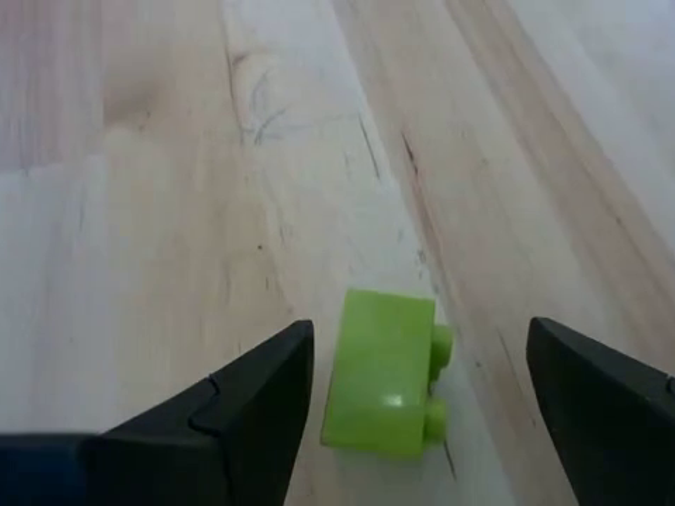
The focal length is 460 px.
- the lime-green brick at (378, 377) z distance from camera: 90 mm
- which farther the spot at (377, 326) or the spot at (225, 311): the spot at (225, 311)
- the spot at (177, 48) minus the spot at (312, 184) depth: 32 mm
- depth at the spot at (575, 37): 170 mm
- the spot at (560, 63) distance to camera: 164 mm
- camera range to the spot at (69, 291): 138 mm
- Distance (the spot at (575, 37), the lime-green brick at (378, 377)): 161 mm
